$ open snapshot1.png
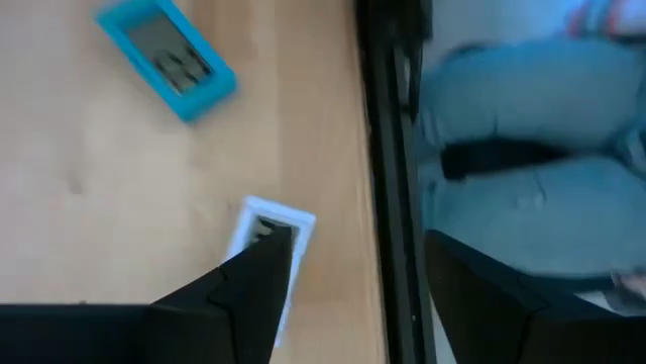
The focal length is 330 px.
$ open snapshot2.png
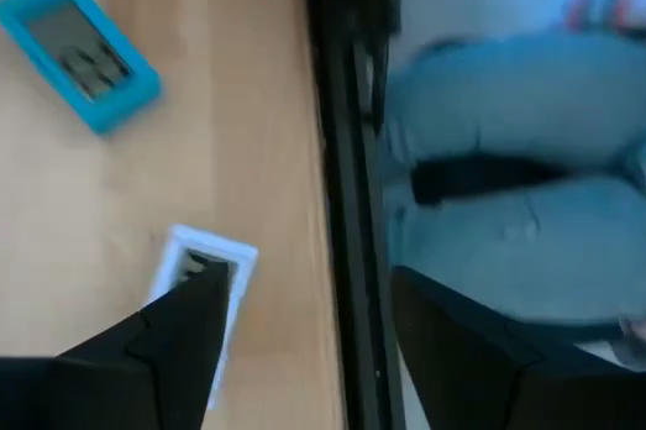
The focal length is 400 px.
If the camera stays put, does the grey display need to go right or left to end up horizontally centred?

Right

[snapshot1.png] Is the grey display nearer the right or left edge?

Left

